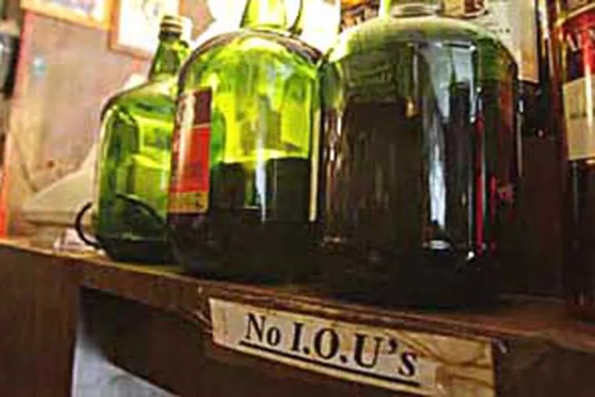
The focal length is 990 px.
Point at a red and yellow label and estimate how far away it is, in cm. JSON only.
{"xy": [190, 154], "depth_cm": 100.2}
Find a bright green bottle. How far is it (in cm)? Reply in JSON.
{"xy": [139, 156], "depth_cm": 124.9}
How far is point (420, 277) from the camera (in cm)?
82.1
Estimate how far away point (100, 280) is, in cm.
108.7
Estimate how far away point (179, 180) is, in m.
1.01
